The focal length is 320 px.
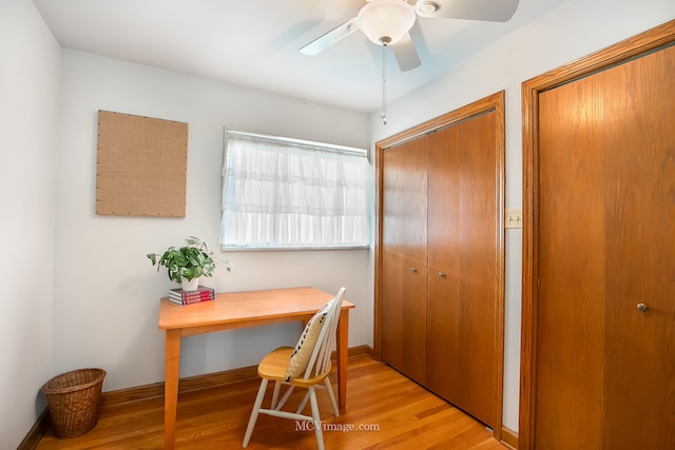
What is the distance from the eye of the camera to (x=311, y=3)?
162cm

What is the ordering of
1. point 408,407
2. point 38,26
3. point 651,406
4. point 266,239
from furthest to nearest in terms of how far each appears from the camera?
point 266,239 > point 408,407 > point 38,26 > point 651,406

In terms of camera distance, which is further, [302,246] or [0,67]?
[302,246]

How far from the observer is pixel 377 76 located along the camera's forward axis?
2389mm

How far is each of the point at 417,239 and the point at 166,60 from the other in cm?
227

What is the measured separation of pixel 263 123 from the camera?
2703 millimetres

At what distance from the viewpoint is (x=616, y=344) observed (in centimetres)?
143

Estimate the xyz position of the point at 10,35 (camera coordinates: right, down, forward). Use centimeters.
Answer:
(-149, -87, 145)

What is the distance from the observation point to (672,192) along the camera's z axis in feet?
4.20

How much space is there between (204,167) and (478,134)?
202 cm

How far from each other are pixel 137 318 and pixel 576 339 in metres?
2.70

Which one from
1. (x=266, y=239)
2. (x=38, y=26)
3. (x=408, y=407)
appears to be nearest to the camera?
(x=38, y=26)

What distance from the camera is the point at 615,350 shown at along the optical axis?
4.68 feet

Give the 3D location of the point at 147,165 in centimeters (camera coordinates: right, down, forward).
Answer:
(-136, -42, 227)

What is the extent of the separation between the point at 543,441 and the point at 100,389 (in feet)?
8.51

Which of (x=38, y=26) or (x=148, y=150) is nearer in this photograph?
(x=38, y=26)

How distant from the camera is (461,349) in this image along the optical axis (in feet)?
7.13

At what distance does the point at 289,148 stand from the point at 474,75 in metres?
1.51

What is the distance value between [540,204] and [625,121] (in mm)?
509

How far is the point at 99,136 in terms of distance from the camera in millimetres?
2146

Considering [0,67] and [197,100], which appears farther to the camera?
[197,100]

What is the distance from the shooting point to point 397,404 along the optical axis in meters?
2.25

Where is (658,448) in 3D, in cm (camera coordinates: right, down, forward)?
(131, 92, 130)
